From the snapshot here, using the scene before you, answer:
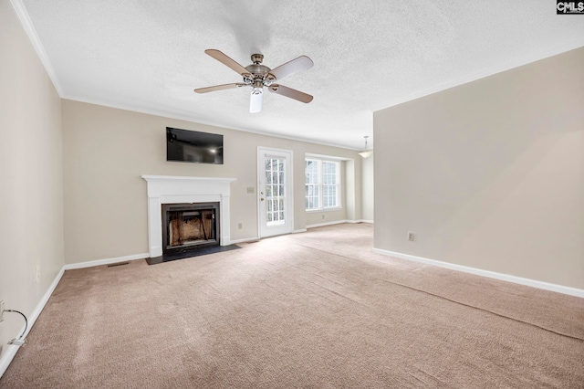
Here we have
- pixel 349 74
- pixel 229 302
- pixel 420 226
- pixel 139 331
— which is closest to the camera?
pixel 139 331

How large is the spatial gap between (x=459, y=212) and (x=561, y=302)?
121 cm

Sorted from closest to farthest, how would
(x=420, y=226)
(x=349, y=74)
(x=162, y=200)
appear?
(x=349, y=74) < (x=420, y=226) < (x=162, y=200)

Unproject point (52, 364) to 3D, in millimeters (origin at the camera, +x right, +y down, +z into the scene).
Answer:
(-1523, 1082, 1480)

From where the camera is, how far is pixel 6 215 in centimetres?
156

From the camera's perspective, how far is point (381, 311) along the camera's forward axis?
209 cm

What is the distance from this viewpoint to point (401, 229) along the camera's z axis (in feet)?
11.9

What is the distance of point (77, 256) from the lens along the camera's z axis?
337cm

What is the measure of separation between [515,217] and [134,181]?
526 centimetres

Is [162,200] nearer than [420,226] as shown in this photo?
No

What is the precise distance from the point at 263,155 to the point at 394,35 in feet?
12.4

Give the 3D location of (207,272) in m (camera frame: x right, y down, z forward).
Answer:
(-1.14, 1.06, 3.16)

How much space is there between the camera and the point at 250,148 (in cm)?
522

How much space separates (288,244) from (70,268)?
11.2ft

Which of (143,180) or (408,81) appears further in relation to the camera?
(143,180)

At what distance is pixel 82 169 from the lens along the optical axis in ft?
11.2

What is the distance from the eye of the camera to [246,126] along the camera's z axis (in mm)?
4926

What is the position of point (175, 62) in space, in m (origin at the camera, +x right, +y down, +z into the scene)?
(-1.24, -1.41, 2.49)

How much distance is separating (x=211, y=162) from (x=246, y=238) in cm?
180

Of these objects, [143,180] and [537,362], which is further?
[143,180]

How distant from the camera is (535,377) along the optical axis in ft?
4.39

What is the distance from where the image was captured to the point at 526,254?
2.58 metres

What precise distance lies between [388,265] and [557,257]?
169 centimetres
